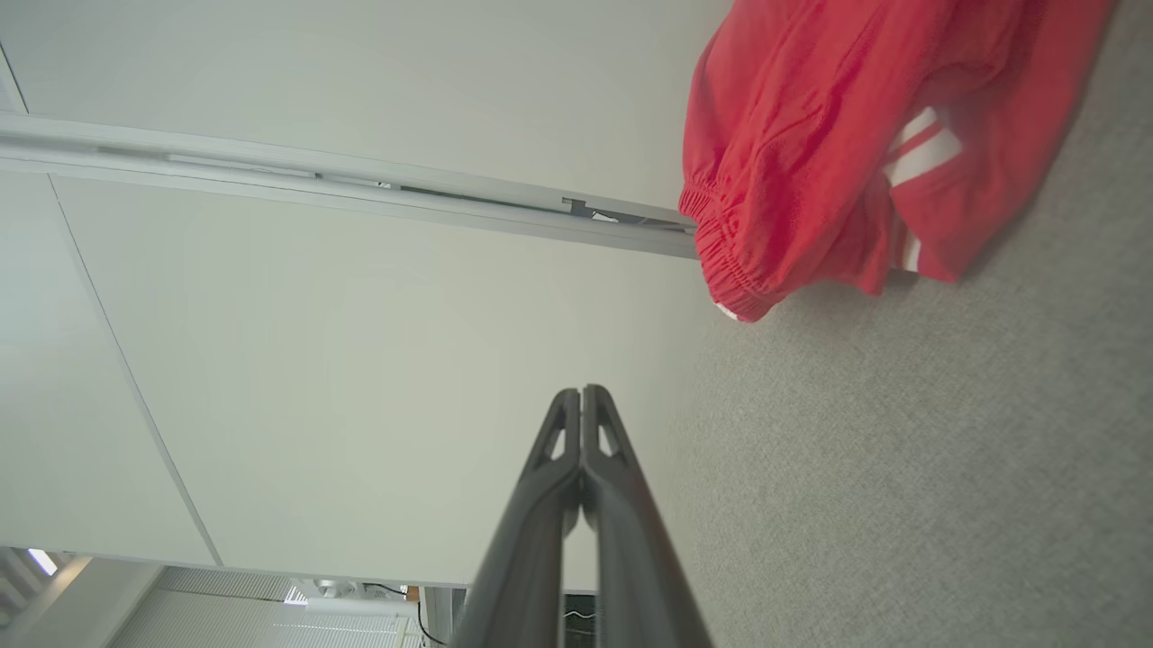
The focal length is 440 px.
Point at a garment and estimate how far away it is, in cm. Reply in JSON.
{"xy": [838, 154], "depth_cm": 14.9}
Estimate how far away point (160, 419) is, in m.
0.853
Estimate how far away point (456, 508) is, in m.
0.983
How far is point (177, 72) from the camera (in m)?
0.550
